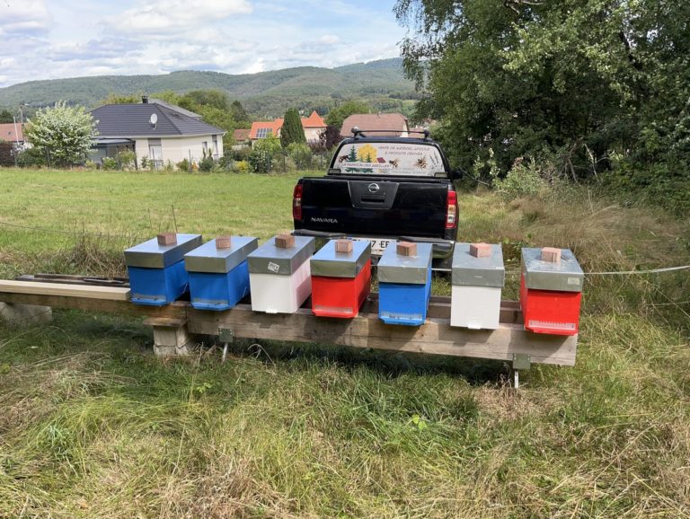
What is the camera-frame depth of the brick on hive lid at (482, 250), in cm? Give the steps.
Edges: (469, 250), (491, 250)
Real span across the view ≈ 14.2 cm
Span in pixels = 491 - 469 = 22 px
Focal length ≈ 520 px
Distance = focal length · real span / span in pixels = 520 · 14.2 / 22 = 335.6 cm
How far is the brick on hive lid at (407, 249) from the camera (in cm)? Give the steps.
Edges: (396, 248), (416, 248)
Real span across the view ≈ 12.9 cm
Span in pixels = 416 - 396 = 20 px
Distance = focal length · real span / span in pixels = 520 · 12.9 / 20 = 335.4 cm
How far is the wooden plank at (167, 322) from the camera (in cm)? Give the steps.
Edges: (143, 321), (185, 322)
Real span across the view ≈ 30.5 cm
Span in pixels = √((185 - 143)² + (322 - 321)²) = 42 px
Distance = focal length · real span / span in pixels = 520 · 30.5 / 42 = 377.6 cm
